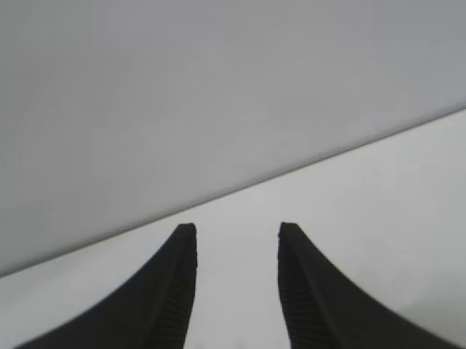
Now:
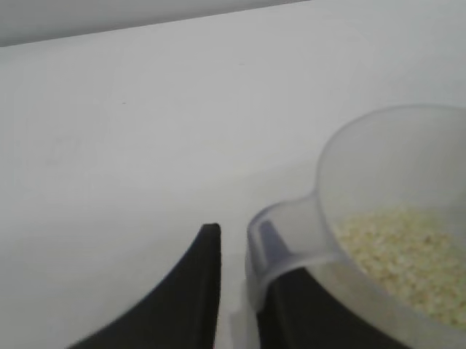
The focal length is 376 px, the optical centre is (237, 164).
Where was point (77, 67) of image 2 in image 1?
[92, 298]
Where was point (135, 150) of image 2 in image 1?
out of view
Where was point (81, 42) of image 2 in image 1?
[88, 262]
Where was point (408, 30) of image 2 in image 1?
[337, 223]
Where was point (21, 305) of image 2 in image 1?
out of view
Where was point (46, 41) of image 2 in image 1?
[60, 263]
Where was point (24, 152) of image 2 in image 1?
out of view
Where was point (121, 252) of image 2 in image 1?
out of view
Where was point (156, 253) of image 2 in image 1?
out of view
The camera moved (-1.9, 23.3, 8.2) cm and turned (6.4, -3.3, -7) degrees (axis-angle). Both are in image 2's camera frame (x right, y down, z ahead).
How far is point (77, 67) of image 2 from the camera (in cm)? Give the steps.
Same point in image 1: (92, 298)
Lens distortion: small
With the camera's turn undone = (92, 298) rotated by (-6.4, 3.3, 7) degrees = (92, 326)
Disparity in y = 326 - 67 = 259 px
Pixels from centre = 326 - 164 = 162 px
Depth = (focal length * move down - pixels from centre * move ahead) / disparity = (376 * 23.3 - 162 * 8.2) / 259 = (8760.8 - 1328.4) / 259 = 7432.4 / 259 = 28.7 cm
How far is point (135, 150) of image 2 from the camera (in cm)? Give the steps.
Same point in image 1: out of view, so can't triangulate
Depth: about 22.3 cm
